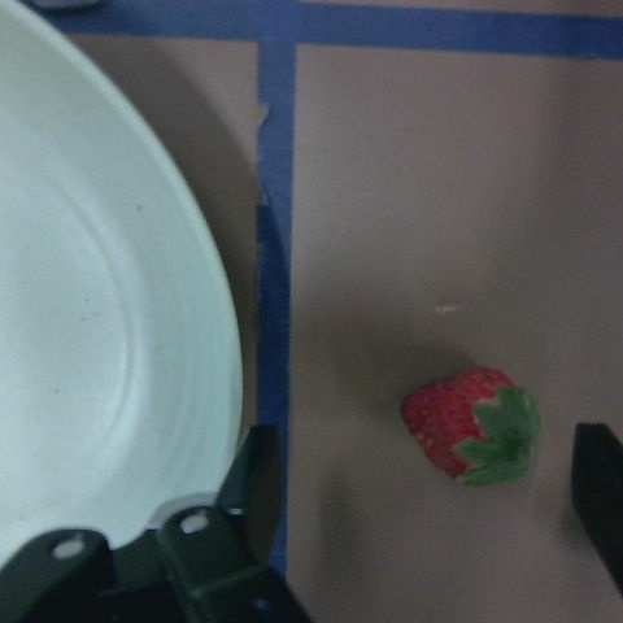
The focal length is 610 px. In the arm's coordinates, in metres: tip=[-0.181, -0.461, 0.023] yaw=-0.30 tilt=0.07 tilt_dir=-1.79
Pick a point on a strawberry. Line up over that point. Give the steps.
Strawberry: pixel (474, 422)
Where the gripper would land: (425, 447)
Error right in the picture ≈ 0.012 m
Error up in the picture ≈ 0.009 m
Picture right, in the arm's axes = (cos(yaw), sin(yaw)) = (cos(-0.30), sin(-0.30)) = (0.955, -0.296)
Picture up, in the arm's axes = (-sin(yaw), cos(yaw)) = (0.296, 0.955)
Move = error right × picture right + error up × picture up = 0.012 × (0.955, -0.296) + 0.009 × (0.296, 0.955) = (0.014, 0.005) m
Goal = tip + move = (-0.181, -0.461) + (0.014, 0.005) = (-0.167, -0.456) m
Length of the move = √(0.014² + 0.005²) = 0.015 m
Lined up to begin with (within 0.02 m)? 0.015 < 0.02, so yes
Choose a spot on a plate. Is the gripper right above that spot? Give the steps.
Plate: pixel (100, 373)
Where the gripper would land: (425, 447)
Error right in the picture ≈ -0.093 m
Error up in the picture ≈ 0.017 m
Picture right, in the arm's axes = (cos(yaw), sin(yaw)) = (cos(-0.30), sin(-0.30)) = (0.955, -0.296)
Picture up, in the arm's axes = (-sin(yaw), cos(yaw)) = (0.296, 0.955)
Move = error right × picture right + error up × picture up = -0.093 × (0.955, -0.296) + 0.017 × (0.296, 0.955) = (-0.084, 0.044) m
Goal = tip + move = (-0.181, -0.461) + (-0.084, 0.044) = (-0.265, -0.417) m
Length of the move = √((-0.084)² + 0.044²) = 0.095 m
Lined up (within 0.02 m)? 0.095 ≥ 0.02, so no
